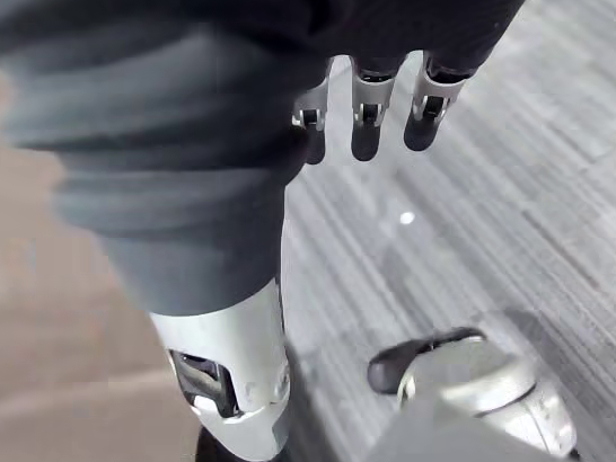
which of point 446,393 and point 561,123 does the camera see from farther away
Point 561,123 is further.
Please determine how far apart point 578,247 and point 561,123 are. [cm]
I get 22.9 cm.
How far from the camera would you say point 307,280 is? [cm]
Point 307,280 sits about 65.5 cm away.
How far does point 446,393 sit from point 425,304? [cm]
Best guess: 32.0 cm.
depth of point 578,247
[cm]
It's roughly 53.3 cm from the lens.
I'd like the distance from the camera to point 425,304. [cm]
It's roughly 57.5 cm from the lens.
